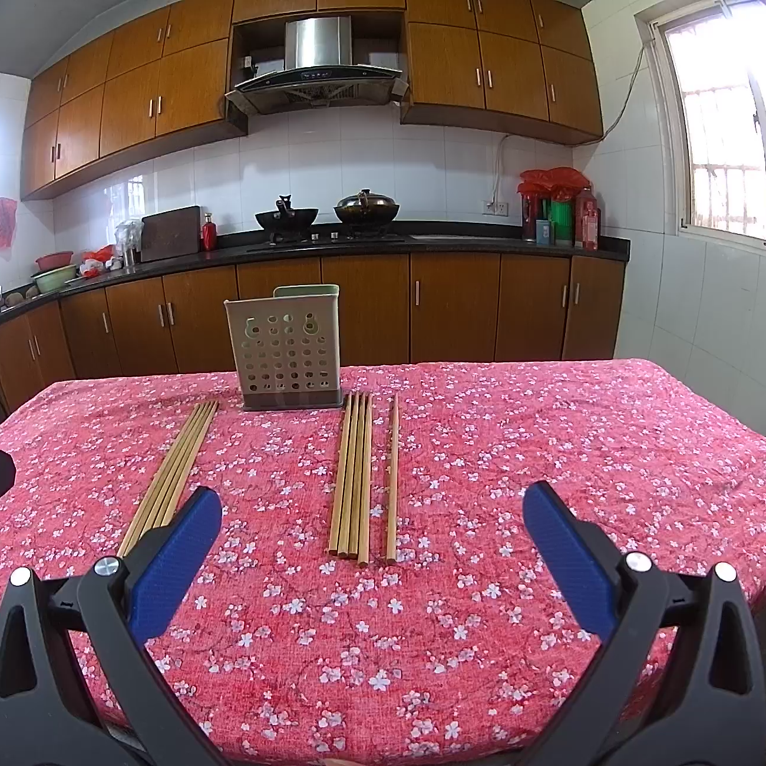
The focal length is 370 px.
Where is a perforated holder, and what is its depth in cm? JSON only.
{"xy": [286, 347], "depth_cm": 41.7}
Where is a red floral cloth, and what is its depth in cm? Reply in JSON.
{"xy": [300, 655], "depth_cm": 16.8}
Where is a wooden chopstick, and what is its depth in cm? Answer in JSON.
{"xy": [395, 440], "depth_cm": 37.6}
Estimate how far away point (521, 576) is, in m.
0.216
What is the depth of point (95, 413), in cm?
42.5
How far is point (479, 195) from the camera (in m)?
1.887
